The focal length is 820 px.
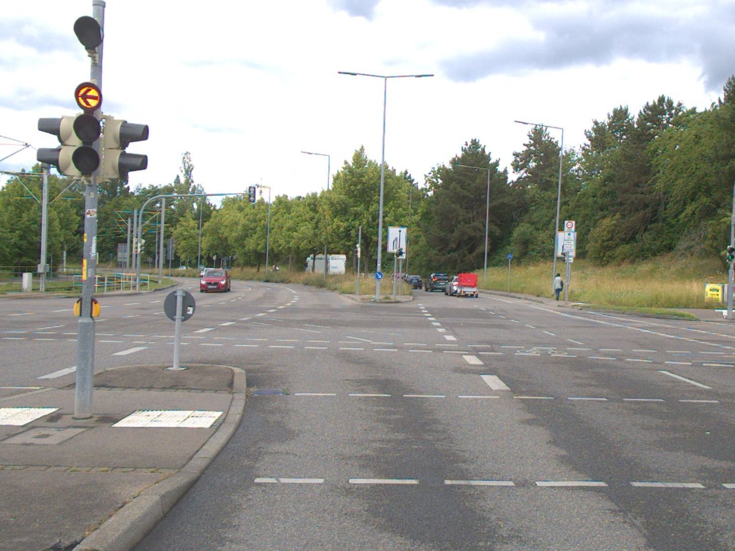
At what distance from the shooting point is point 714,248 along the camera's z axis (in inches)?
2055

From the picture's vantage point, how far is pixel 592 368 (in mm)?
13134

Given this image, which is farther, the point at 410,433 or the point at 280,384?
the point at 280,384

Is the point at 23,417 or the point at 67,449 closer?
the point at 67,449

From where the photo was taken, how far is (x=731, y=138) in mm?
53033

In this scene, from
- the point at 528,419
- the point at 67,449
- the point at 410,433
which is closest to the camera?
the point at 67,449

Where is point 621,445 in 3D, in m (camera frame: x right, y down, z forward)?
(2.28, 1.45, 7.22)

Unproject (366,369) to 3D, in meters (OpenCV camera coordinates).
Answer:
(-0.02, 1.38, 12.58)

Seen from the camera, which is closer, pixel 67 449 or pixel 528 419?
pixel 67 449

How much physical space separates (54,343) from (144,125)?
32.8 ft

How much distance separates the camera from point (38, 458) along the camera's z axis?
650 cm

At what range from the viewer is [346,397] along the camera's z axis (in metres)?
9.95

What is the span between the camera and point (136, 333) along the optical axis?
760 inches

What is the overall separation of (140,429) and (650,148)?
65.1 meters

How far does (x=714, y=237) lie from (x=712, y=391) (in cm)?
4445

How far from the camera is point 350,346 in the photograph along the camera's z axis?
1675 centimetres

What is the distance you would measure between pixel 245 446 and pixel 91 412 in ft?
6.23

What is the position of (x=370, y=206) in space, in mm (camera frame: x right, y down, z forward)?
(199, -5035, 63236)

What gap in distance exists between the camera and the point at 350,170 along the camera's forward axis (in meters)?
62.7

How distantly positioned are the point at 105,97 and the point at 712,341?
16424 mm

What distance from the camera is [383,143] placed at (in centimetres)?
4267

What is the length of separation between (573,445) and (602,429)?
89cm

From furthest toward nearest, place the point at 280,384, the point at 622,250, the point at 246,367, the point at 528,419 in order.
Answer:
the point at 622,250 > the point at 246,367 > the point at 280,384 > the point at 528,419
